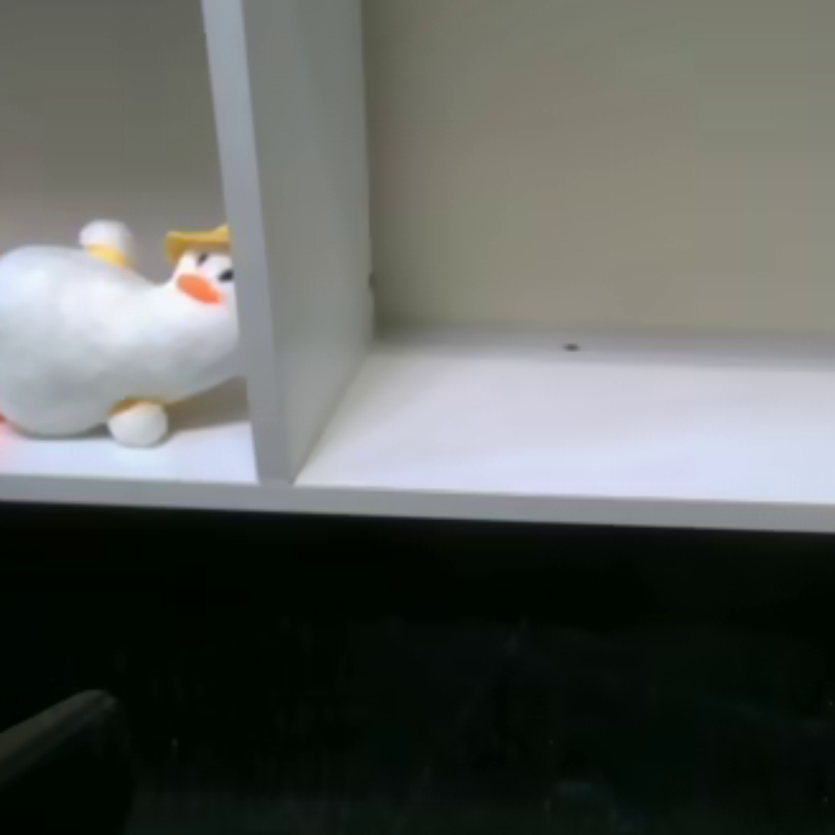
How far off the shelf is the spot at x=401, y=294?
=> About 0.6in
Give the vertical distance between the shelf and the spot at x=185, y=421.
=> About 0.0in
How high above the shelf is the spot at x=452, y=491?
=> About 0.0in
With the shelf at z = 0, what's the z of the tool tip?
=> About 3.3in
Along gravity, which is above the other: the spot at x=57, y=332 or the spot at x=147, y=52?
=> The spot at x=147, y=52
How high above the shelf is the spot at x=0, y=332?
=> About 1.8in
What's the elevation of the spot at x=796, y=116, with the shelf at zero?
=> About 4.7in
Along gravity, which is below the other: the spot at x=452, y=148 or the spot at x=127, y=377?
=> The spot at x=127, y=377
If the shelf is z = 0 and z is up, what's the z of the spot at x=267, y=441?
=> About 0.6in
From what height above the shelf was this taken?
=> About 6.1in
